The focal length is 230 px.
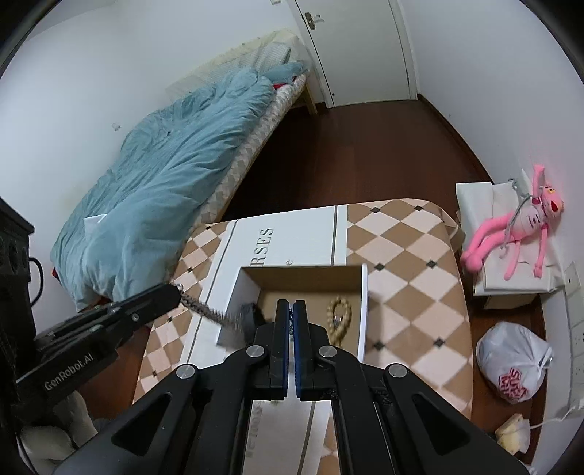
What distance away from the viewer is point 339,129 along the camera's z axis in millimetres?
1551

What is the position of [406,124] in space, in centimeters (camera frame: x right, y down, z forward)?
(87.3, -93.8, 134.9)

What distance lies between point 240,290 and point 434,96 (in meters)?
1.930

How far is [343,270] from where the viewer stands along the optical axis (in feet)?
0.901

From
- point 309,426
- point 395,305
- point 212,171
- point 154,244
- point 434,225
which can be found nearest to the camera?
point 309,426

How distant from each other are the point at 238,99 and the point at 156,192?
2.337ft

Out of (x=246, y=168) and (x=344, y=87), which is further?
(x=344, y=87)

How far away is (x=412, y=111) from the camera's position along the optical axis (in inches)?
57.45

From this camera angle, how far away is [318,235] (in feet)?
1.307

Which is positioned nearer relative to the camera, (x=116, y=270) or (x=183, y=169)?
(x=116, y=270)

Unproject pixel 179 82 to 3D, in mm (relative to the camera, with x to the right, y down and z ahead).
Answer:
(-1171, -1762, 1678)

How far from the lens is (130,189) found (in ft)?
2.424

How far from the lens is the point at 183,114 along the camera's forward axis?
1.424m

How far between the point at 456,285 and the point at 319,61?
6.967ft

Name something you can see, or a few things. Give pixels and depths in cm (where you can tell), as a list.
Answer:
- blue duvet (175, 175): 53.0 cm
- brown floor (341, 146): 139.4 cm
- white plastic bag (514, 362)
- chain (204, 309)
- beige bead bracelet (339, 316)
- brown-and-cream checked cloth (408, 263): 30.6 cm

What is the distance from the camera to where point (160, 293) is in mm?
134

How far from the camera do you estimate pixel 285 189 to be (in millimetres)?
1277

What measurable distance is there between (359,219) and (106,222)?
0.577m
